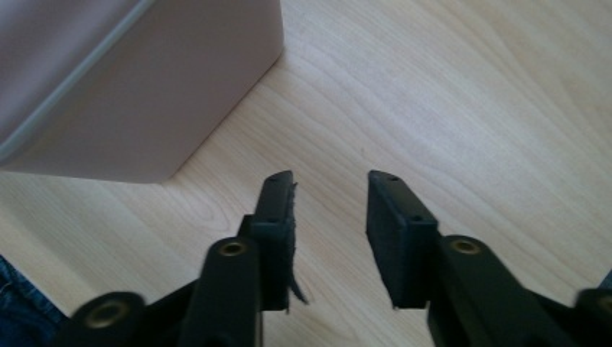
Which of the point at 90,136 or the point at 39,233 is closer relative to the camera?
the point at 90,136

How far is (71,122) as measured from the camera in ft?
0.355

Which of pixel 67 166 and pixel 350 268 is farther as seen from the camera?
pixel 350 268

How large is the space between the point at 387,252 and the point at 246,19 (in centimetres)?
13.2

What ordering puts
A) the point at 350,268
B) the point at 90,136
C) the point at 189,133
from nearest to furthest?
the point at 90,136
the point at 189,133
the point at 350,268

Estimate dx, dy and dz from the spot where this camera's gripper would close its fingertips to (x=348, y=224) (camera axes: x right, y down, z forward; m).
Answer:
(0.021, 0.029, 0.107)

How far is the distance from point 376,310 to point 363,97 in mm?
149

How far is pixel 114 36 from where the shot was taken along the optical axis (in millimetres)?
98

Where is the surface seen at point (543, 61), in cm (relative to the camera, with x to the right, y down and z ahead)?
(17.4, -8.2, 22.8)

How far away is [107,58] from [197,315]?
0.298ft

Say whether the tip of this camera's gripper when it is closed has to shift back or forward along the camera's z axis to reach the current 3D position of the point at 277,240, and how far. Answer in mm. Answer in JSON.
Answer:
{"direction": "back", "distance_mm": 37}

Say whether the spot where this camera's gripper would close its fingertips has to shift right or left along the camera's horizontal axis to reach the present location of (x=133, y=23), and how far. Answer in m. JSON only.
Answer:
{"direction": "left", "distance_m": 0.064}

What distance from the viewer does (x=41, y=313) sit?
239 mm

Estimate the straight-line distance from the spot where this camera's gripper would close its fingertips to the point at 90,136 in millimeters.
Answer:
96

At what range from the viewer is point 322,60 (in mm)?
231

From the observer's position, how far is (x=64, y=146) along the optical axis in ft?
0.376

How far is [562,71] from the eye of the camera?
8.93 inches

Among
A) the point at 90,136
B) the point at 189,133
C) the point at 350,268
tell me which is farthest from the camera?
the point at 350,268

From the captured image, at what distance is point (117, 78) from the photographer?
11.1cm

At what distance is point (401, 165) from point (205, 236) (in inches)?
5.81

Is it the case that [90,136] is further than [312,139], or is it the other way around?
[312,139]

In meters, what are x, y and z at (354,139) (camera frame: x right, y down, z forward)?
(0.035, -0.024, 0.225)

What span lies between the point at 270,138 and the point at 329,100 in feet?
0.167

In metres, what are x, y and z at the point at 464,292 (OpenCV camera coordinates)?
(0.029, 0.022, 0.056)

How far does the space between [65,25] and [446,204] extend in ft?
0.729

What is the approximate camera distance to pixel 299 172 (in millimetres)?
223

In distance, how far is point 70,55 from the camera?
94mm
